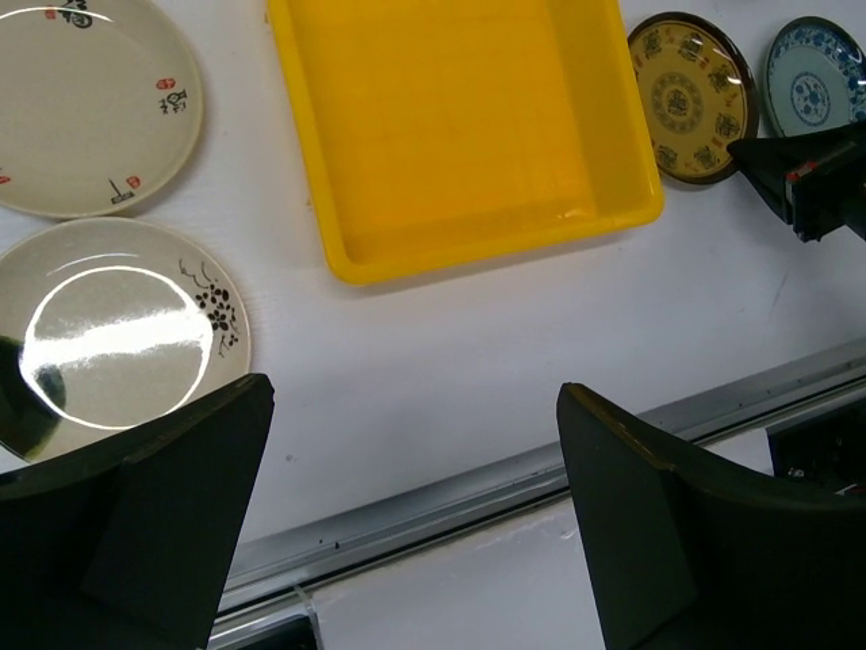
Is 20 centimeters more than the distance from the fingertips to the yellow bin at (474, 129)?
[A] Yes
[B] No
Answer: B
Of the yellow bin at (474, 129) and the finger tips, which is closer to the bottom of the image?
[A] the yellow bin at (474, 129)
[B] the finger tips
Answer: B
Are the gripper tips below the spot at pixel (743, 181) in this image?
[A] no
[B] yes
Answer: B
